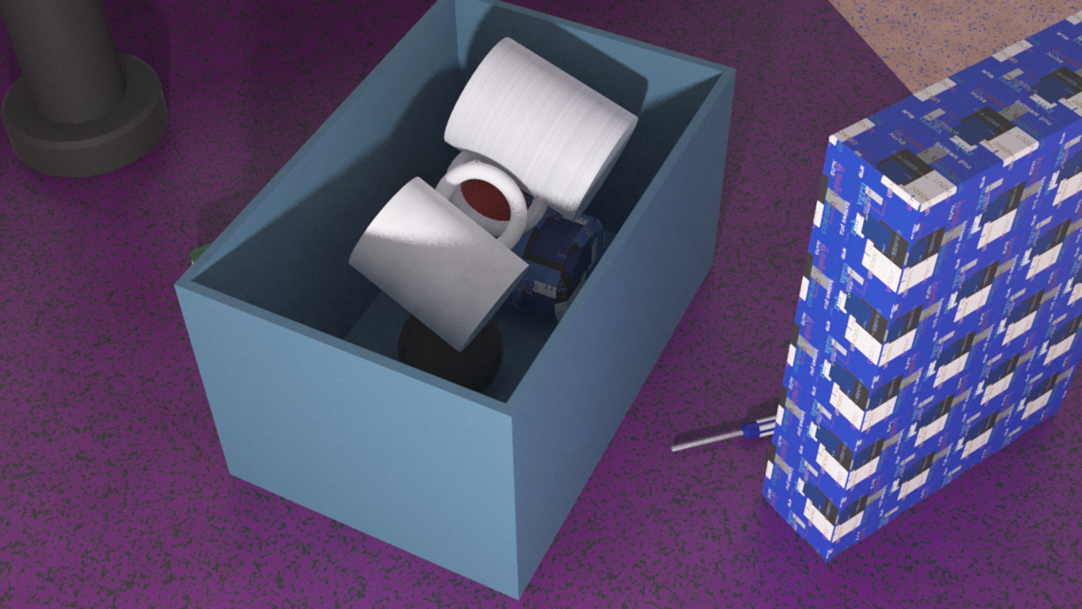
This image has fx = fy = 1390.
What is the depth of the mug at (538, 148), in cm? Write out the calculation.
Actual size ≈ 10.0 cm
Edges: (458, 99), (600, 186)
Size in the image = √((600 − 458)² + (186 − 99)²) = 167 px
Distance from the camera = focal length × actual size ÷ size in the image = 1390 × 10.0 ÷ 167 = 83.2 cm
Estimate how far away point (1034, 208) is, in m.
0.666
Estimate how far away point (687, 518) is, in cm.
82.9
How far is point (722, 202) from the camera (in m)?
1.016
